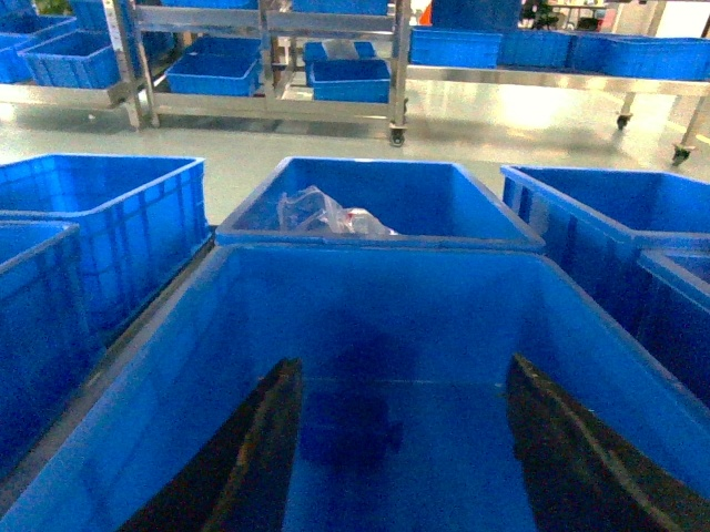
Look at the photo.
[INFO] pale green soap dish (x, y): Pale green soap dish not visible
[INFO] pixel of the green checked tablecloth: No green checked tablecloth visible
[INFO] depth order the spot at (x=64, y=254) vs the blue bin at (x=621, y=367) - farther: spot at (x=64, y=254)
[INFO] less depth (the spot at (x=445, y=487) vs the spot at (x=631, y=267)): spot at (x=445, y=487)
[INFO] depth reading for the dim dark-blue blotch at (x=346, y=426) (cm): 44
